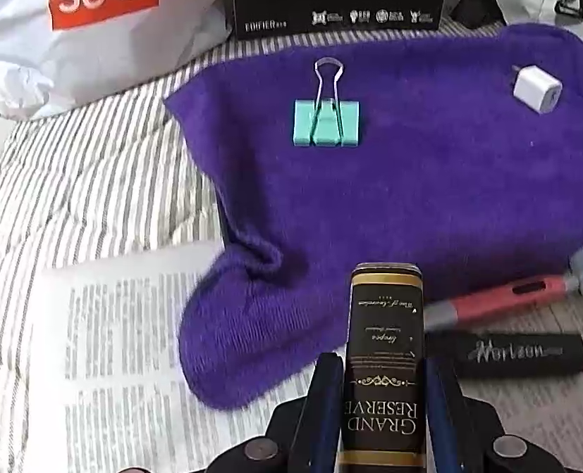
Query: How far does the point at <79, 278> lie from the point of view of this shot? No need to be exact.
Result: 0.22 m
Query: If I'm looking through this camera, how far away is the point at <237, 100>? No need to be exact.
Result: 0.29 m
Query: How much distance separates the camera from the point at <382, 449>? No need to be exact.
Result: 0.10 m
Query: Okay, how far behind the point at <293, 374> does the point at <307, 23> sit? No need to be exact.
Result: 0.21 m
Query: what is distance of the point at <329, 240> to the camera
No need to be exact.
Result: 0.22 m
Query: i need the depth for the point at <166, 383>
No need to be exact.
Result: 0.18 m
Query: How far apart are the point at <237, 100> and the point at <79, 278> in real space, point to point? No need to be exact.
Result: 0.15 m
